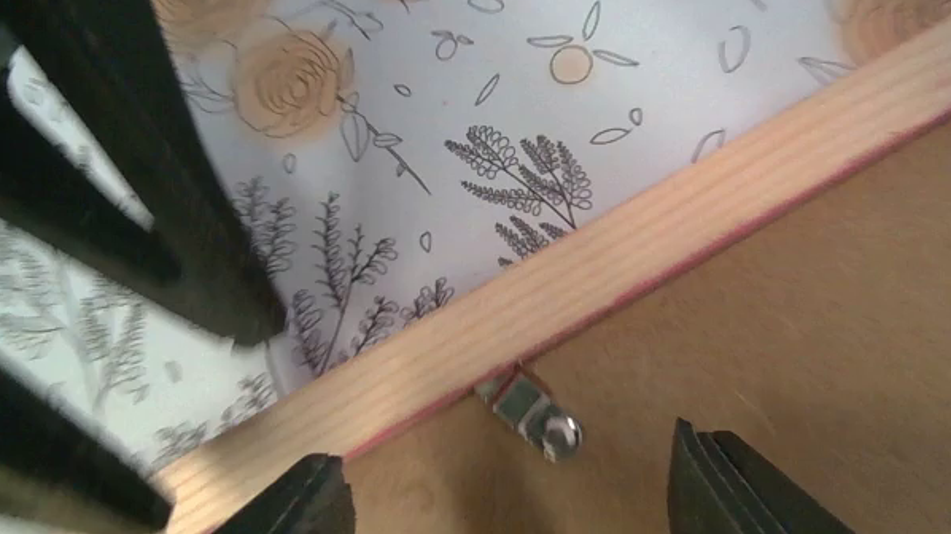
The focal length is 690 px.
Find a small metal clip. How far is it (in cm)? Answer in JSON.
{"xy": [524, 404], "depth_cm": 11.6}
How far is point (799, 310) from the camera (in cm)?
11.5
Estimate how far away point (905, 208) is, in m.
0.12
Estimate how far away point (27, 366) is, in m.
0.15
